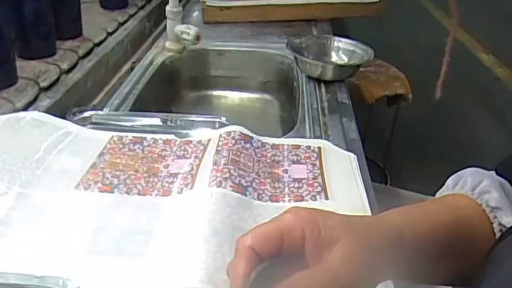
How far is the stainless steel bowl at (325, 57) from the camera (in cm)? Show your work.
Opposite edges: (288, 49), (373, 49)
Physical span ≈ 16.7 cm
Span in the image = 373 - 288 = 85 px
Focal length ≈ 440 px
Distance from the camera = focal length · physical span / span in the image = 440 · 16.7 / 85 = 86.4 cm
